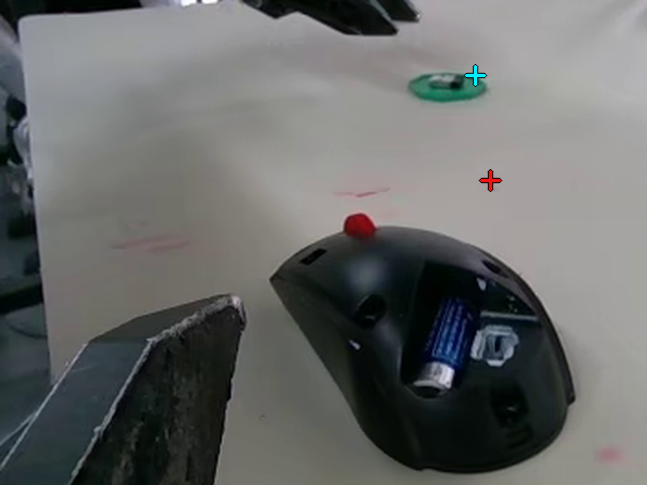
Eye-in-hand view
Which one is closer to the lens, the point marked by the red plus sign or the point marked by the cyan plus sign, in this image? The point marked by the red plus sign.
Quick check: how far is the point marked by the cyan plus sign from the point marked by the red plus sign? Approximately 5.8 inches.
